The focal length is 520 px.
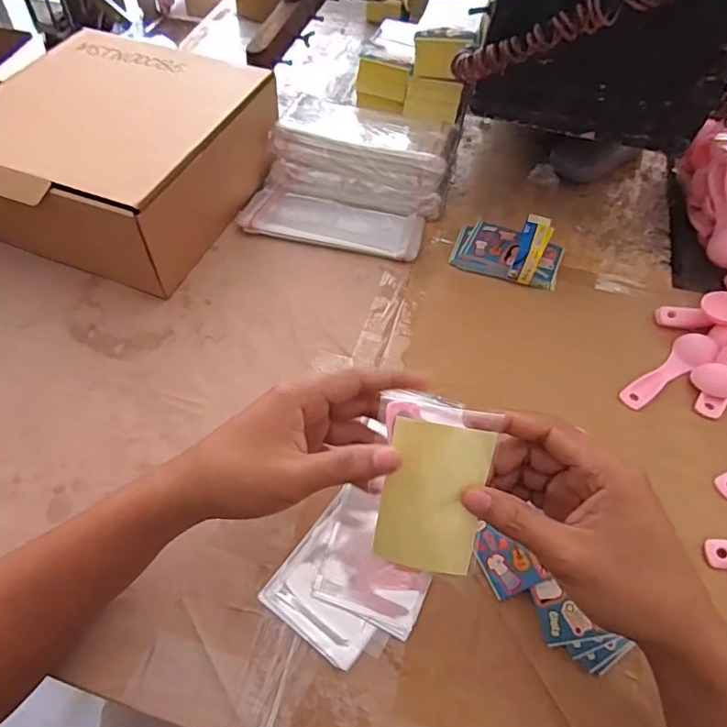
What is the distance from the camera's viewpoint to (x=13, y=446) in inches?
15.90

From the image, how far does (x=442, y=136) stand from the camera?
575mm

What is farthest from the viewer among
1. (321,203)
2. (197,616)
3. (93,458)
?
(321,203)

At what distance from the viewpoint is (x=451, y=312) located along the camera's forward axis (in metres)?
0.526

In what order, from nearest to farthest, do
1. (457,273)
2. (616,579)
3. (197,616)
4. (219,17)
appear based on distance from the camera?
1. (616,579)
2. (197,616)
3. (457,273)
4. (219,17)

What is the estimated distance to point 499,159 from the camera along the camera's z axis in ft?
2.230

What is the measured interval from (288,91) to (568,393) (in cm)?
58.9

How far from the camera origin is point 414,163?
560 mm

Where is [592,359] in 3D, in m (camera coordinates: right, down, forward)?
(0.208, -0.002, 0.496)

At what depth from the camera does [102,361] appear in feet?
1.513

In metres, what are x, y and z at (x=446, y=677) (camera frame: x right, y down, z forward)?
(0.054, 0.210, 0.340)

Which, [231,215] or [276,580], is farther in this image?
[231,215]

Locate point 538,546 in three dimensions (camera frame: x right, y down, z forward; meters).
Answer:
(0.094, 0.100, 0.286)

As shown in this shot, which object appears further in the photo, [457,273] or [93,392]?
[457,273]

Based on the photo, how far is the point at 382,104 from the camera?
620 millimetres

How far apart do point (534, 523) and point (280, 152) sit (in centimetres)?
48.6

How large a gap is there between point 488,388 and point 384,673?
0.255 meters

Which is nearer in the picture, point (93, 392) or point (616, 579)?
point (616, 579)

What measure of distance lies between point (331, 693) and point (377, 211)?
47.8cm

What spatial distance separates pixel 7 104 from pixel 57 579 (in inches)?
18.98

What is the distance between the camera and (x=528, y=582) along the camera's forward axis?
370 mm

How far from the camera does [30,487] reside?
0.383 m

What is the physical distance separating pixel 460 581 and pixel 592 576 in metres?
0.120
